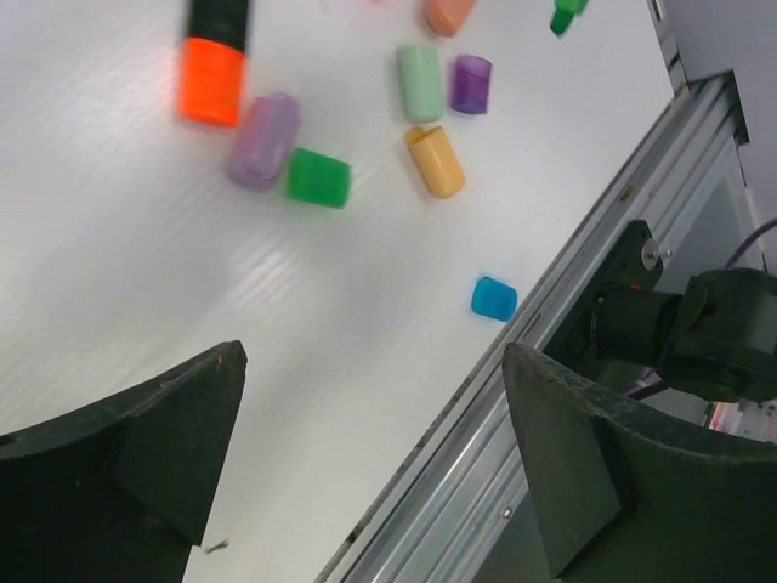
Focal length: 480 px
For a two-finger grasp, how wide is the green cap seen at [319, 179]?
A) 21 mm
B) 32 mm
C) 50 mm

B) 32 mm

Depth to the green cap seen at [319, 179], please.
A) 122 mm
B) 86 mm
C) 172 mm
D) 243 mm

D) 243 mm

